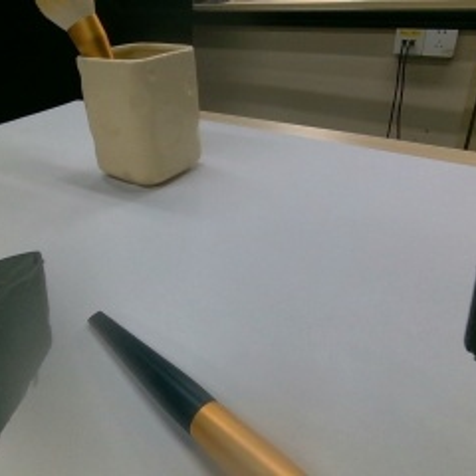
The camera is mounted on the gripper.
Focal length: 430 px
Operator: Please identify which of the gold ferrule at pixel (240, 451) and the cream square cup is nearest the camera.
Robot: gold ferrule
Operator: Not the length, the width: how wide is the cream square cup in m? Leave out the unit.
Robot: 0.093
